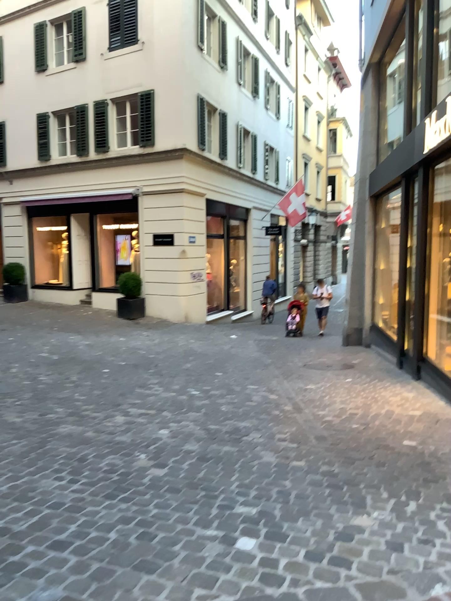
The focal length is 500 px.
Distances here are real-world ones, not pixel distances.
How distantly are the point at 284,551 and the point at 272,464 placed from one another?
1.01m

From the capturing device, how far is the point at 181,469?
2.97 m

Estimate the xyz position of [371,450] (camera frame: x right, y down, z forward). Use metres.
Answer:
(1.01, 1.08, 3.44)

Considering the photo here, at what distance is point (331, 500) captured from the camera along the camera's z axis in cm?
259

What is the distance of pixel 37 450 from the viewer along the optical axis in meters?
3.26

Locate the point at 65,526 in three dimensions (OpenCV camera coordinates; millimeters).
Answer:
(-718, 1049, 2264)

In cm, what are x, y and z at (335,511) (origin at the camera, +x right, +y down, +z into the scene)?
(55, 107, 245)

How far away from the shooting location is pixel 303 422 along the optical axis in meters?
4.18

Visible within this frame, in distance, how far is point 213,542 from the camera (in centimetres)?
214

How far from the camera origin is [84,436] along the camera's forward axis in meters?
3.59

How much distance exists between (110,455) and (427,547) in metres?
1.92

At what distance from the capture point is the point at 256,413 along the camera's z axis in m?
4.48

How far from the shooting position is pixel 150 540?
84.9 inches

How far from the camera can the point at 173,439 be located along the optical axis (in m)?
3.59
